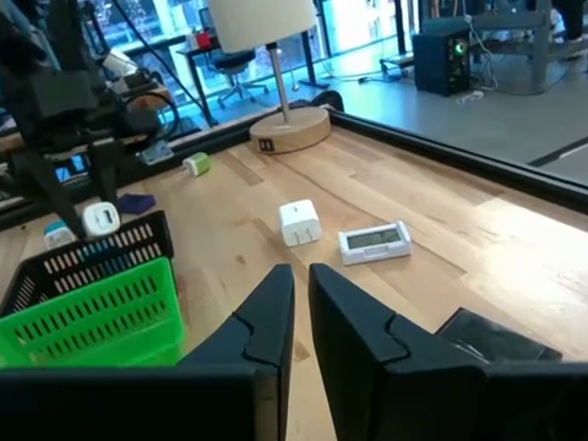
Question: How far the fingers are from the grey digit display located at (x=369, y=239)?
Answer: Looks like 271 millimeters.

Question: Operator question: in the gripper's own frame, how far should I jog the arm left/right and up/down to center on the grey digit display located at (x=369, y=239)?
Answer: It's 79 millimeters right and 92 millimeters down in the gripper's frame.

